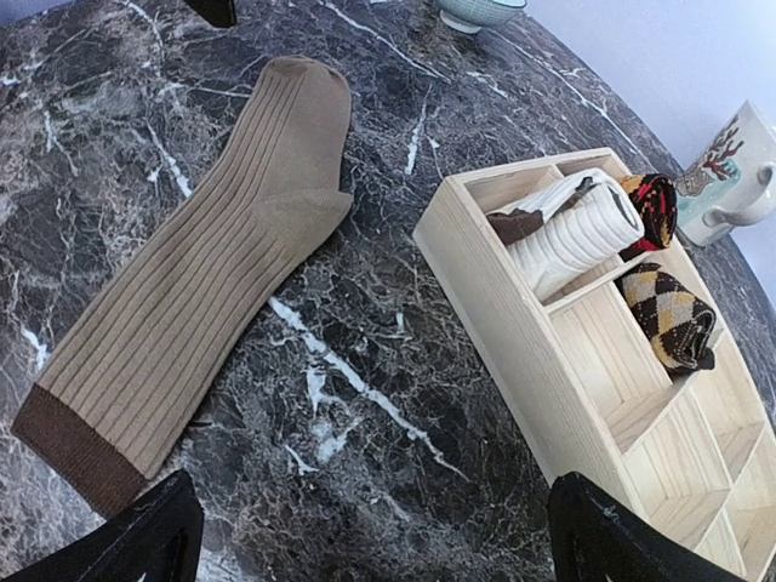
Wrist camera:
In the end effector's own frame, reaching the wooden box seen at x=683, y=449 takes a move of 7 in right, 3 in down and 3 in forward.
